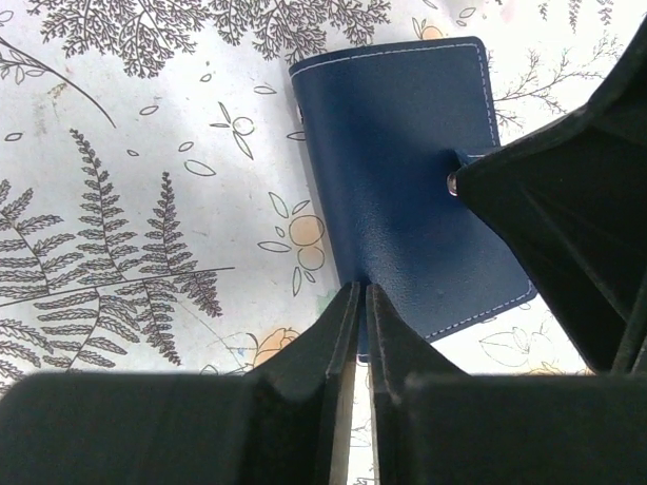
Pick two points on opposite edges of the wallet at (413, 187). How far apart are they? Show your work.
Physical size ≈ 10.6 cm
Opposite edges: (384, 44), (444, 335)
Size in pixels = √((444 - 384)² + (335 - 44)²) = 297 px
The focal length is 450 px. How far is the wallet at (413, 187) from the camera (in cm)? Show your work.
Depth = focal length · physical size / size in pixels = 450 · 10.6 / 297 = 16.1 cm
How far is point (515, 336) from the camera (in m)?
0.19
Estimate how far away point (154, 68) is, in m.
0.14
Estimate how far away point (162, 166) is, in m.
0.14
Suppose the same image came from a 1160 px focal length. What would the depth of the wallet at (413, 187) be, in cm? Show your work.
Depth = focal length · physical size / size in pixels = 1160 · 10.6 / 297 = 41.4 cm
